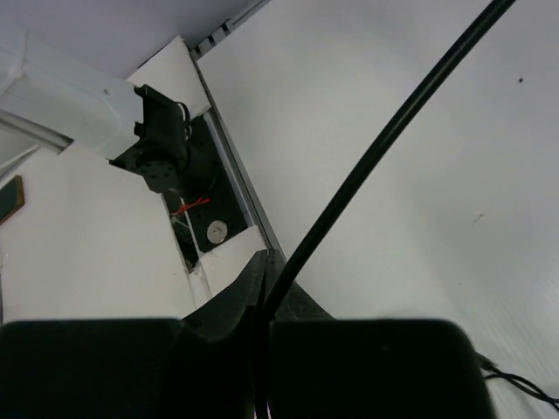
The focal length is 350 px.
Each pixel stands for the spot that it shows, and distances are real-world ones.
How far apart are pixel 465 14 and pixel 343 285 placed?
1.065 feet

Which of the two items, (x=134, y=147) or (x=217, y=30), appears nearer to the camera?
(x=134, y=147)

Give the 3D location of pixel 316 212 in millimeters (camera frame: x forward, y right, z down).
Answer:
(390, 40, 1)

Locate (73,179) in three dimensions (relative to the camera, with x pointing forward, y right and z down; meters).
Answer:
(0.608, -0.368, -0.058)

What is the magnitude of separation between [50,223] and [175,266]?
1.025 feet

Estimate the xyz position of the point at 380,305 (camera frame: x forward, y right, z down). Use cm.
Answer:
(33.3, 9.6, 9.1)

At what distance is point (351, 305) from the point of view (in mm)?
345

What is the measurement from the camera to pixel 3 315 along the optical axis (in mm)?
588

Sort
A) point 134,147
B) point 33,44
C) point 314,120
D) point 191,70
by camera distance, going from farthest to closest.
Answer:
point 191,70 → point 314,120 → point 134,147 → point 33,44

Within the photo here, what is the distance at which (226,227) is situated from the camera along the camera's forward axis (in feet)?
1.42

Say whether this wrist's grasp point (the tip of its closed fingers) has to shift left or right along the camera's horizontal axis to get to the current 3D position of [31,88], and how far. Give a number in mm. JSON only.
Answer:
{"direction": "left", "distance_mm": 183}

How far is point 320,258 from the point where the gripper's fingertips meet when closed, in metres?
0.23

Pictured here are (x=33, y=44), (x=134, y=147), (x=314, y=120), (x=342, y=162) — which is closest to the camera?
(x=33, y=44)

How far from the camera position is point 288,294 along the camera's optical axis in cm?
9.3

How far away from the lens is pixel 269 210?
0.42 m

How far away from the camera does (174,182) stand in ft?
1.27

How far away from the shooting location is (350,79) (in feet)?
1.37

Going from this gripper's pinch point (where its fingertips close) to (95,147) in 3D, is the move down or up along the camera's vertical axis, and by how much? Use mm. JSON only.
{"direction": "up", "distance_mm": 80}

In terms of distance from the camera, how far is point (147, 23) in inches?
21.62

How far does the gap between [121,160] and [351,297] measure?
26.8cm

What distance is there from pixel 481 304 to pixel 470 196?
3.88 inches

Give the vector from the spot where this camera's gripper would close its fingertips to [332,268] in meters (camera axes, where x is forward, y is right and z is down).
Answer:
(0.215, 0.059, 0.040)

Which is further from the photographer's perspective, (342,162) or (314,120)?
(314,120)

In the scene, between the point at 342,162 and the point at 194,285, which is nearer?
the point at 342,162

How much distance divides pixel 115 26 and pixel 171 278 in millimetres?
406

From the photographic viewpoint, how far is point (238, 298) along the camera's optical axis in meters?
0.09

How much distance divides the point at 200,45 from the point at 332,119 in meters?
0.31
